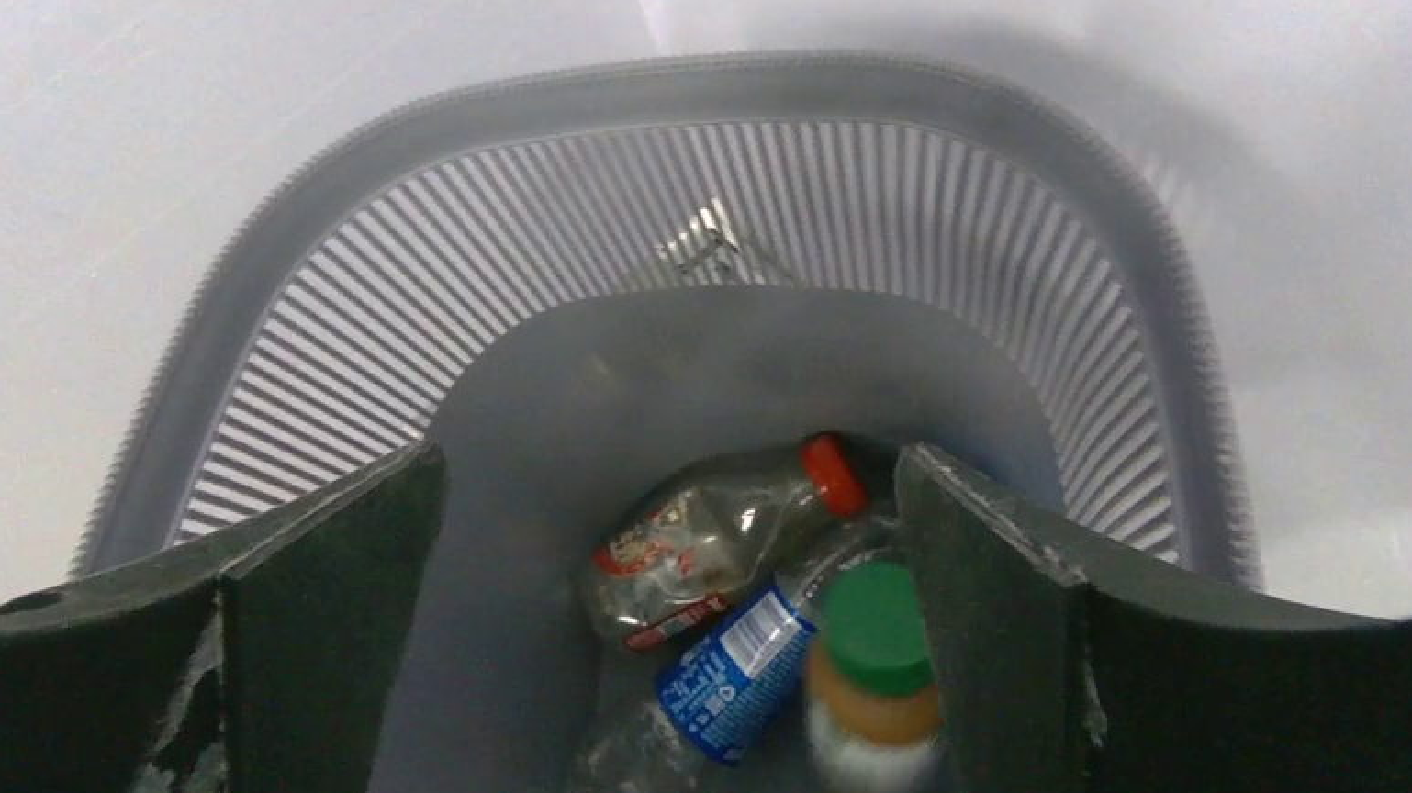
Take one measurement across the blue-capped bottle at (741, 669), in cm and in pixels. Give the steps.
Real size ≈ 4.5 cm
Opposite edges: (710, 632), (776, 711)
Size in the image = √((776 − 710)² + (711 − 632)²) = 103 px
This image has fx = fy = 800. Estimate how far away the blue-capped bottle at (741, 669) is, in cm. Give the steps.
Distance from the camera = focal length × real size ÷ size in the image = 800 × 4.5 ÷ 103 = 35.0 cm
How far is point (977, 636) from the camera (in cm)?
10.8
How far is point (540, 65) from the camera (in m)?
0.407
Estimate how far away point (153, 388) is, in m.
0.204
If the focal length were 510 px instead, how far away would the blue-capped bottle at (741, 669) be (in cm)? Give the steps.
Distance from the camera = focal length × real size ÷ size in the image = 510 × 4.5 ÷ 103 = 22.3 cm
